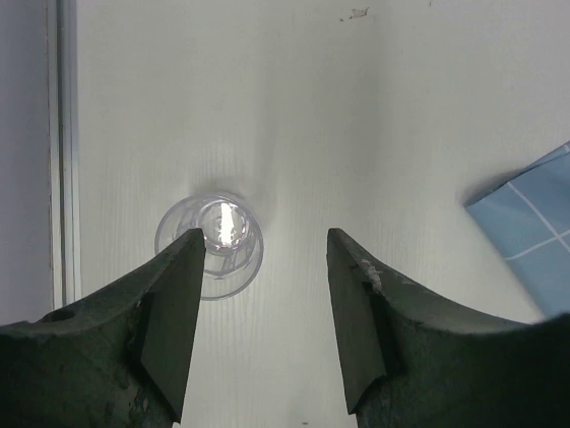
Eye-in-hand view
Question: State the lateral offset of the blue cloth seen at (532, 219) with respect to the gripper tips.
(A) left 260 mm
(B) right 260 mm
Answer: B

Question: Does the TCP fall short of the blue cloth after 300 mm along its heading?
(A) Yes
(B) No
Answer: B

